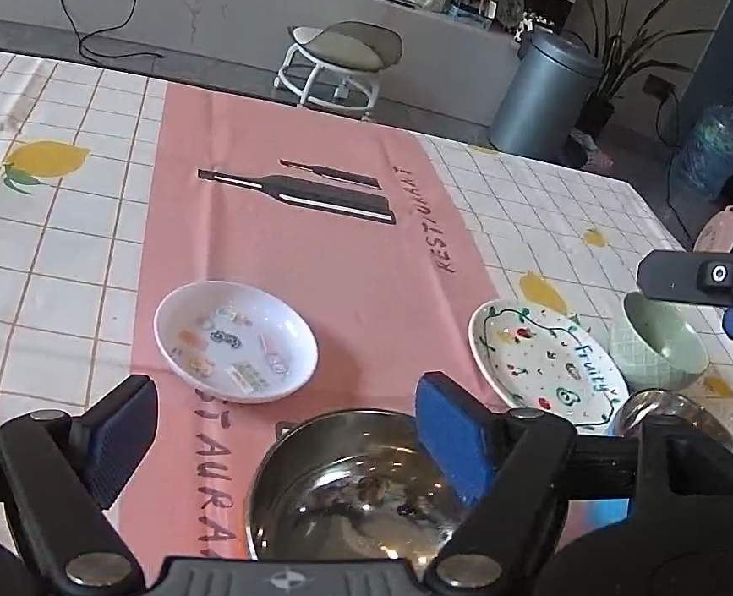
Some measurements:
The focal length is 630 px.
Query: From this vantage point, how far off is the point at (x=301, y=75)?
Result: 64 in
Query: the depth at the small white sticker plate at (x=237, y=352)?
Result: 15 in
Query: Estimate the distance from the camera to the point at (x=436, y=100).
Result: 77 in
